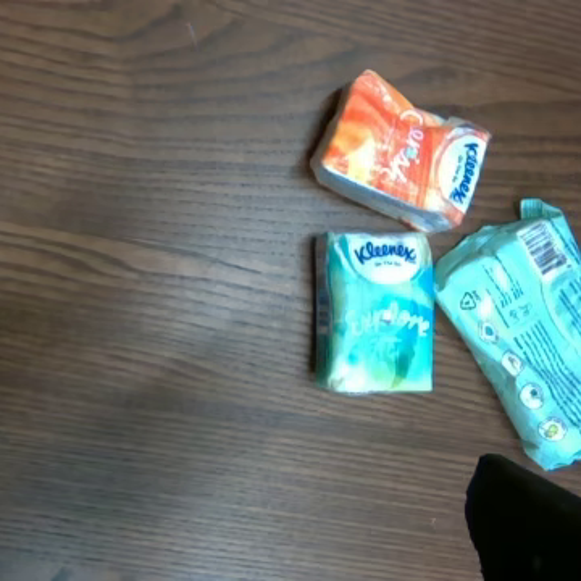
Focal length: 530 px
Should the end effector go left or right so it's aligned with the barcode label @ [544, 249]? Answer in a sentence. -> Aligning the TCP with the barcode label @ [544, 249] requires a shift to the right.
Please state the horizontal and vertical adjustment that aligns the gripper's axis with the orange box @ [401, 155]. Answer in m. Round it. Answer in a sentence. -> To center the orange box @ [401, 155] on the tool axis, the gripper moves 0.08 m right and 0.02 m up.
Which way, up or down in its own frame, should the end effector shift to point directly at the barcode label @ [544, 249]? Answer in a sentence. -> To aim directly at the barcode label @ [544, 249], the end effector must shift, in its own frame, down.
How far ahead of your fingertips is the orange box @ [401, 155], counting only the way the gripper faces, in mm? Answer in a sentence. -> The forward offset of the orange box @ [401, 155] from the gripper's fingertips along the approach axis is 173 mm.
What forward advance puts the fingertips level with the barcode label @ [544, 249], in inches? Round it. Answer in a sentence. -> Only counting the approach direction, the barcode label @ [544, 249] is forward of the fingertip plane by 7 in.
